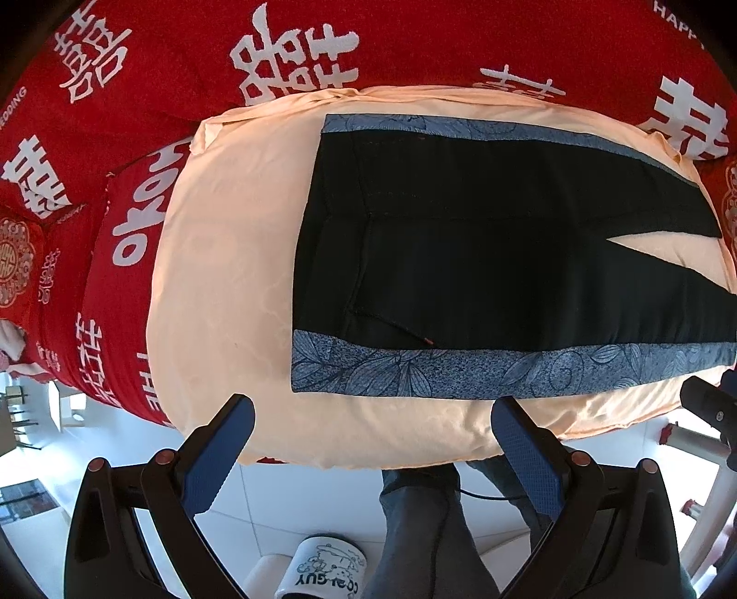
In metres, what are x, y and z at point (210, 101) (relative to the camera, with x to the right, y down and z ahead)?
(-0.254, -0.338, 0.305)

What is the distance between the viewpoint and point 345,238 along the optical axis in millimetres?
288

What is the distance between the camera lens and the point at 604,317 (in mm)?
241

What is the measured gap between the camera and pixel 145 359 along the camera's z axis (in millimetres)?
327

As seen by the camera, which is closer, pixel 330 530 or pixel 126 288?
pixel 126 288

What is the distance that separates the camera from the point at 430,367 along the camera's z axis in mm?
260

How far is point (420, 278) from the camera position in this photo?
0.906 feet

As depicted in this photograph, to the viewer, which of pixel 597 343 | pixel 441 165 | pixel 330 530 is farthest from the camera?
pixel 330 530

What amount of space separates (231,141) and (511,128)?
0.439 meters

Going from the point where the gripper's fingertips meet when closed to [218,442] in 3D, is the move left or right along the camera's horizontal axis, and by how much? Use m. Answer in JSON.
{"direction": "left", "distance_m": 0.050}

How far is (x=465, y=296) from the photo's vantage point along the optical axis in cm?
27.0

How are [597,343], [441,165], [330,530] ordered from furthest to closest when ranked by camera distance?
[330,530] → [441,165] → [597,343]

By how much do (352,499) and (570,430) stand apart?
2.304 ft

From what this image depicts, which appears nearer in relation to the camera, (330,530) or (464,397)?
(464,397)

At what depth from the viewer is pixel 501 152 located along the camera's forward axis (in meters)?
0.305

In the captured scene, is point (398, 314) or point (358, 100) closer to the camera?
point (398, 314)

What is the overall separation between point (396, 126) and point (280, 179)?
173 millimetres

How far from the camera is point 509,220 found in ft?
0.915

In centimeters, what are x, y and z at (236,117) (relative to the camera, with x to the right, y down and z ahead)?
(-22.6, -33.0, 35.7)

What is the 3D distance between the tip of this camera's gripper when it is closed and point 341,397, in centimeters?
17.4

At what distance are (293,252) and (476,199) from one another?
0.727ft

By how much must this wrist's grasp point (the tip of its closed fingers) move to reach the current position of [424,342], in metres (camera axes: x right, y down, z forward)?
(0.053, -0.007, 0.138)

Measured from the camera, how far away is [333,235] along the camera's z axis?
29.0 cm

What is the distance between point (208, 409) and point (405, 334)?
26.1 cm

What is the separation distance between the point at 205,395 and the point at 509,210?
1.404ft

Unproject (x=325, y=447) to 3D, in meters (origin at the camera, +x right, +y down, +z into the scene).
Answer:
(-0.050, 0.152, 0.295)

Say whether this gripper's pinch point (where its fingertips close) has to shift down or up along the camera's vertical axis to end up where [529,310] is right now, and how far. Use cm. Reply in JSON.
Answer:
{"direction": "up", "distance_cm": 3.8}
